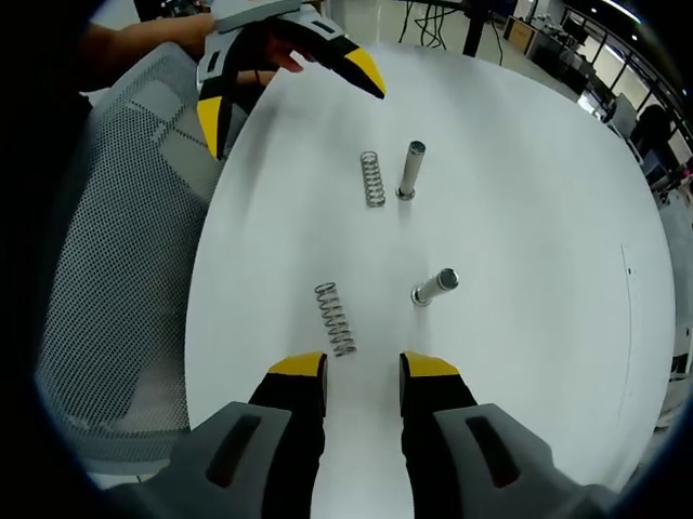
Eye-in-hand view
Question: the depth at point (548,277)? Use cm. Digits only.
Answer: 16.2

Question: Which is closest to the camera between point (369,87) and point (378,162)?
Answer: point (369,87)

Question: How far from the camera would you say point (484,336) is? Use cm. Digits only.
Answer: 14.9

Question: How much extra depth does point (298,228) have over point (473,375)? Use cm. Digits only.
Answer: 4.4

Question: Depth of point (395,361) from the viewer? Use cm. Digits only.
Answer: 14.7

